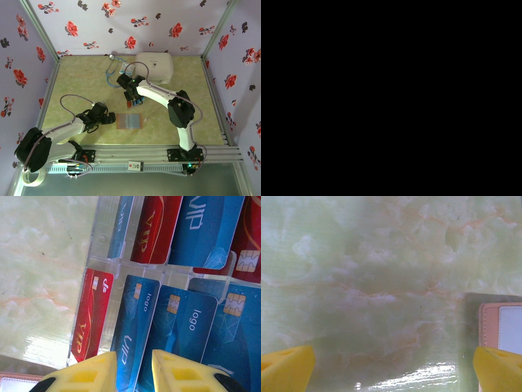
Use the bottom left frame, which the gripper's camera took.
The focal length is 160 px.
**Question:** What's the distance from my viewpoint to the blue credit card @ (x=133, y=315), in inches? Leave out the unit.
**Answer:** 4.6

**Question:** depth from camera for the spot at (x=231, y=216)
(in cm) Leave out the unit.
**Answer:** 7.7

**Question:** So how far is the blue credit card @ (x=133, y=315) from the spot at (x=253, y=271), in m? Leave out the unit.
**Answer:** 0.075

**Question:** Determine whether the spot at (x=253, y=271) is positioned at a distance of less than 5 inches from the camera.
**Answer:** Yes.

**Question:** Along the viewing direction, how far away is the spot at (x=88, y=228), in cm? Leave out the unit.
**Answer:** 15.5

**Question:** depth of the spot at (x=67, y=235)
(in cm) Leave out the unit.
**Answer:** 15.4

